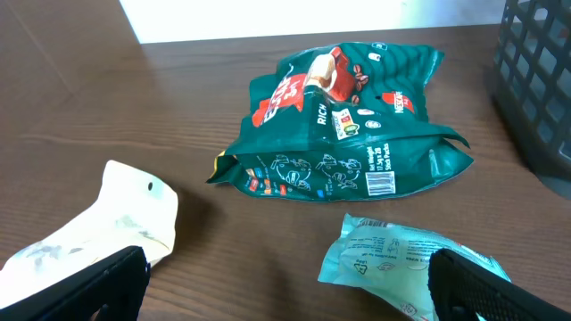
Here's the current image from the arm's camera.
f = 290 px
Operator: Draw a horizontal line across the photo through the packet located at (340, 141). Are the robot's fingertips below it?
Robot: Yes.
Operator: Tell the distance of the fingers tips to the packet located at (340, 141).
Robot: 0.151 metres.
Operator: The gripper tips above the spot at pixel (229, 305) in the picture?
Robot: Yes.
